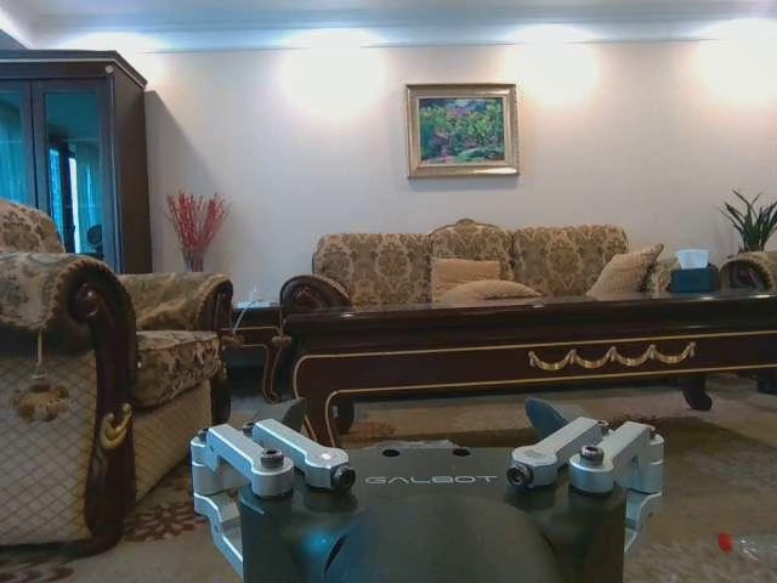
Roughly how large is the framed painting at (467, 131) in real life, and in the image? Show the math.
Real size ≈ 80.4 cm
Edges: (407, 131), (517, 131)
Apparent size = 517 - 407 = 110 px
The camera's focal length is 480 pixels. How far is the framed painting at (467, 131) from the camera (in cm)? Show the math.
Depth = focal length · real size / apparent size = 480 · 80.4 / 110 = 350.8 cm
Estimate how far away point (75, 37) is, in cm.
332.3
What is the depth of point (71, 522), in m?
1.040
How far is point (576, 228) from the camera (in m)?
3.255
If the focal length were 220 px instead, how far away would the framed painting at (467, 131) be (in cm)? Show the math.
Depth = focal length · real size / apparent size = 220 · 80.4 / 110 = 160.8 cm
